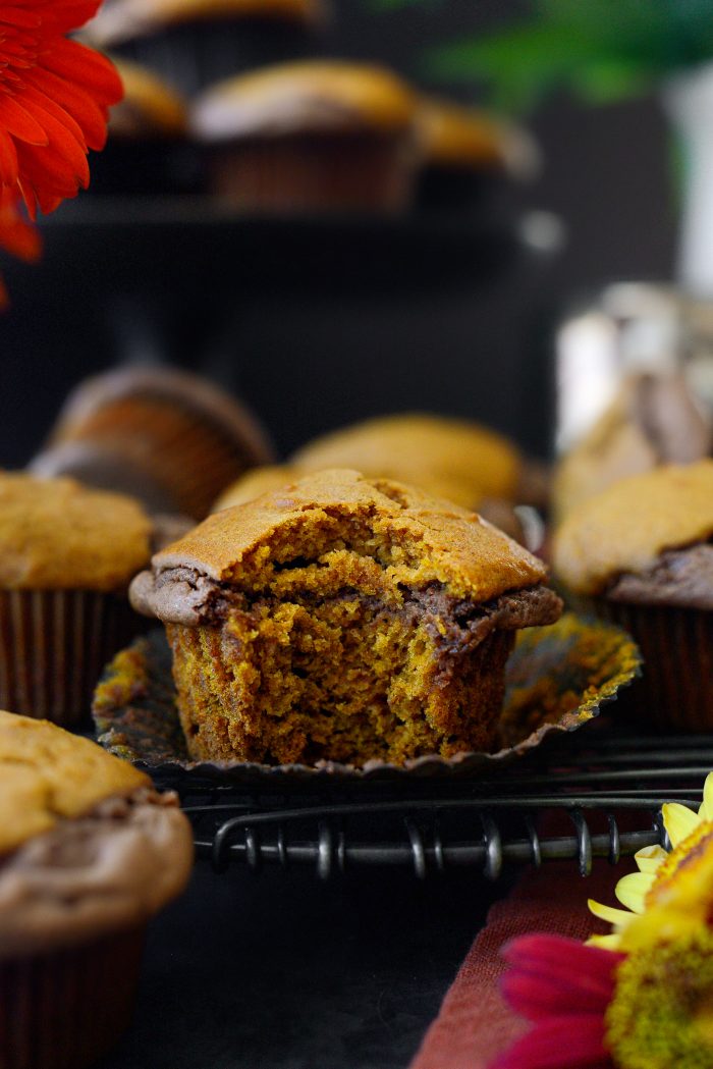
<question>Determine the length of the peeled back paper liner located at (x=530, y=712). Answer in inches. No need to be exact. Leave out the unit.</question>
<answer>4</answer>
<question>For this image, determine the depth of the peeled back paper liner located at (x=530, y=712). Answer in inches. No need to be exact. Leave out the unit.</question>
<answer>13</answer>
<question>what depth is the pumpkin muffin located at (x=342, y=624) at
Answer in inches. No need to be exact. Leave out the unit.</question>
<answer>12</answer>
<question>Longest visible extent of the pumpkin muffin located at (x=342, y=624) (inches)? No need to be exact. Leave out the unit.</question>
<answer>3</answer>
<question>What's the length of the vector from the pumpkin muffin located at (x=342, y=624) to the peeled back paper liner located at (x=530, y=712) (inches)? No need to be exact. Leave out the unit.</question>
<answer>2</answer>
